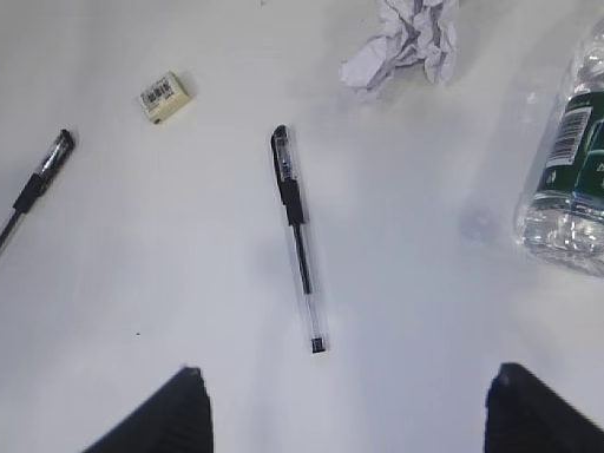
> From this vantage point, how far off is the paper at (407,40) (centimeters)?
33.8 cm
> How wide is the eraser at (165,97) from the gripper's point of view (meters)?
0.033 m
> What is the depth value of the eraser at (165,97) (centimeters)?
40.6 cm
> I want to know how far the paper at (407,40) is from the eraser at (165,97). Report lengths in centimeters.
17.6 cm
